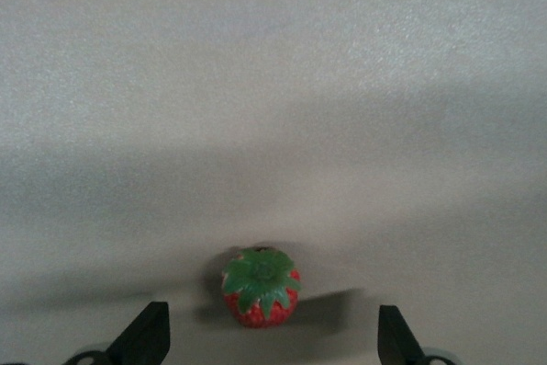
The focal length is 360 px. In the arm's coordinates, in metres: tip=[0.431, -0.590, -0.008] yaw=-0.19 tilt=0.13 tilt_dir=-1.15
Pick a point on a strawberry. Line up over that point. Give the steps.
Strawberry: pixel (262, 286)
Going straight down, the gripper lands at: (274, 324)
Offset right in the image: about -0.005 m
Offset up in the image: about 0.030 m
Image right, in the arm's axes = (cos(yaw), sin(yaw)) = (cos(-0.19), sin(-0.19)) = (0.982, -0.189)
Image up, in the arm's axes = (-sin(yaw), cos(yaw)) = (0.189, 0.982)
Move = offset right * image right + offset up * image up = -0.005 * (0.982, -0.189) + 0.030 * (0.189, 0.982) = (0.001, 0.030) m
Goal = tip + move = (0.431, -0.590) + (0.001, 0.030) = (0.432, -0.560) m
Length of the move = sqrt(0.001^2 + 0.030^2) = 0.030 m
Lined up already (within 0.02 m)? 0.030 >= 0.02, so no
